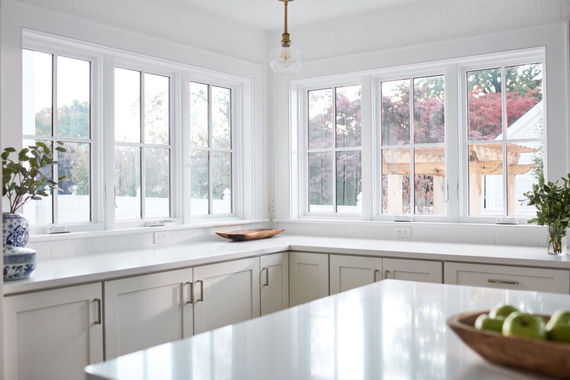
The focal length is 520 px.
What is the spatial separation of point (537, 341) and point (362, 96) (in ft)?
11.7

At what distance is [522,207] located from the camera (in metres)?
3.75

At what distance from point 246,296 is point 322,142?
173cm

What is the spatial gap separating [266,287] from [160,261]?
908 mm

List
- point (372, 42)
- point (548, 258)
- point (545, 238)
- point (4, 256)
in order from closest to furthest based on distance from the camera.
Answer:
point (4, 256) → point (548, 258) → point (545, 238) → point (372, 42)

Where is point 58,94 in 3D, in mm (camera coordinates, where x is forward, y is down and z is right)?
(3291, -599, -1421)

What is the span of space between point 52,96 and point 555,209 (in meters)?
3.12

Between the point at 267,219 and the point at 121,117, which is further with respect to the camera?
the point at 267,219

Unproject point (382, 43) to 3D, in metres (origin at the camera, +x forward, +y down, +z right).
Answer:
(4.18, -1.17, 0.78)

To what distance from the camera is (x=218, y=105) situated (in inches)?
176

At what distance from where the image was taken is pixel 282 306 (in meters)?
3.77

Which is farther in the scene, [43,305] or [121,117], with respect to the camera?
[121,117]

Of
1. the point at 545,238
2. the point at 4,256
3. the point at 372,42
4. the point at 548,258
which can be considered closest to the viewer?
the point at 4,256

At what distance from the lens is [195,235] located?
13.3 feet

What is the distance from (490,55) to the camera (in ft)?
12.3

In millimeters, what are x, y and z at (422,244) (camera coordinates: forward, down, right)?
(3693, 382, 971)

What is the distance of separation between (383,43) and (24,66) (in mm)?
2602

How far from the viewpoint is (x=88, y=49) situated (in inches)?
134

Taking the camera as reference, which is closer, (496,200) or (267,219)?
(496,200)

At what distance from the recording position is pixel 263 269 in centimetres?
358

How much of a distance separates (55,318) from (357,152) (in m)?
2.79

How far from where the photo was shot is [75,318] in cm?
249

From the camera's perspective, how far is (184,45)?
13.0 ft
